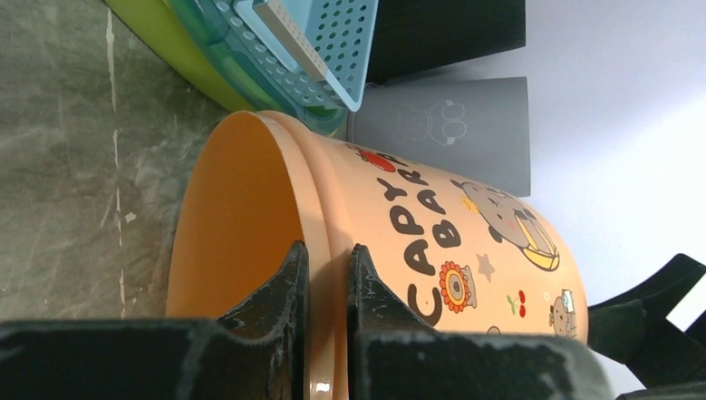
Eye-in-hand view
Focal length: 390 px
Range to the surface at (594,281)? Tell me briefly.
It's roughly 28.5 inches from the lens.

How far is the surface at (322,190) from where the picture was taken? Tell me briefly.
Roughly 5.6 inches.

Depth check: is the surface at (703,73) in front of the surface at (401,207) from the camera's point of view? Return a boolean.
False

What's the z-distance of the surface at (522,112) from the camera? Tell me briefly.
Roughly 22.1 inches.

Which is further into the scene, the surface at (122,164) or the surface at (366,134)? Tell me briefly.
It's the surface at (366,134).

Judging from the image, how far is the surface at (522,112) from the surface at (594,281)? Tell me briefly.
Close to 15.0 inches.

